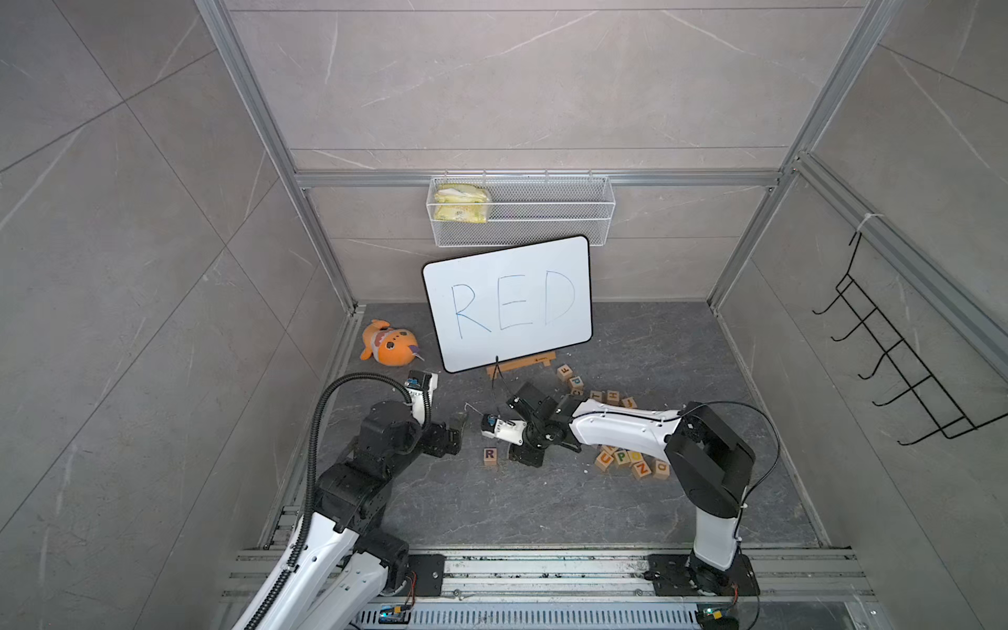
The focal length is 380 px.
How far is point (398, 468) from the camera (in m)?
0.570
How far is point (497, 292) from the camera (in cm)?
94.9
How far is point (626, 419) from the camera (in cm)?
57.7
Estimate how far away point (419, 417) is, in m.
0.657
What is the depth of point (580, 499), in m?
0.849
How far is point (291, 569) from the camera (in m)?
0.442
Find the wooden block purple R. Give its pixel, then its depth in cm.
(491, 455), 88.2 cm
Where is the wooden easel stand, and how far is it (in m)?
(546, 359), 1.038 m
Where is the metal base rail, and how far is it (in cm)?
(438, 582), 74.5 cm
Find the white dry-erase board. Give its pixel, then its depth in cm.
(495, 306), 95.3 cm
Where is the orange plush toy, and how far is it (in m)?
(393, 347), 1.015 m
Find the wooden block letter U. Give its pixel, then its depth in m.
(604, 460), 0.875 m
